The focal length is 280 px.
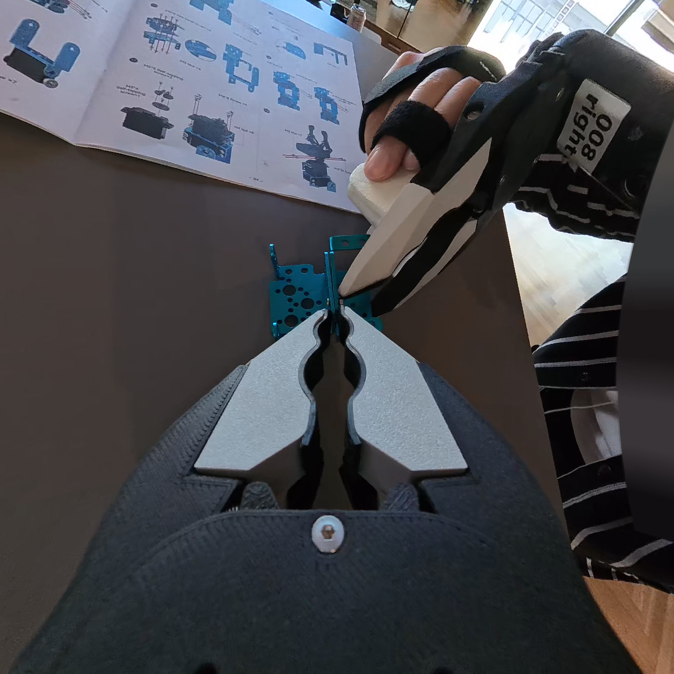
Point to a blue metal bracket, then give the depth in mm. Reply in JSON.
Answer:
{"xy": [291, 299], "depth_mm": 175}

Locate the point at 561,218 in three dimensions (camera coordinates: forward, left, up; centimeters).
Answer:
(32.9, -26.1, 13.7)

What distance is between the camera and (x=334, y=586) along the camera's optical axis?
1.74 inches

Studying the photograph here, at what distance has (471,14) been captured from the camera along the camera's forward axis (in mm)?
2373

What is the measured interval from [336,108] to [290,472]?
0.339 m

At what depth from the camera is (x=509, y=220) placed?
249.4cm

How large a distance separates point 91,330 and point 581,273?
133.62 inches

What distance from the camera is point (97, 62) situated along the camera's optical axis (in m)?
0.195

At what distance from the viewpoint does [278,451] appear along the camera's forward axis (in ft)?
0.224

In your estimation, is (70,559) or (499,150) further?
(499,150)

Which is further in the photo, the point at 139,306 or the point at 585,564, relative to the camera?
the point at 585,564

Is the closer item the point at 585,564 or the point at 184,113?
the point at 184,113

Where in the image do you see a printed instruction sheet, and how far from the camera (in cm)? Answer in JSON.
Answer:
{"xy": [182, 73], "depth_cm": 22.3}

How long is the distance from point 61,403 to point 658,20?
423.2cm

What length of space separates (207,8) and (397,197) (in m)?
0.316

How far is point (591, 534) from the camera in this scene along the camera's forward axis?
30.6cm

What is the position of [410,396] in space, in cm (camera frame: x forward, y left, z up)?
(8.3, -2.2, -1.8)

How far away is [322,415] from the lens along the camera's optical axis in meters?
0.160

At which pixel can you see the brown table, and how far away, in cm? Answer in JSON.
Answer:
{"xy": [127, 291], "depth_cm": 14.8}

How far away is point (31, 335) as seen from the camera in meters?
0.127
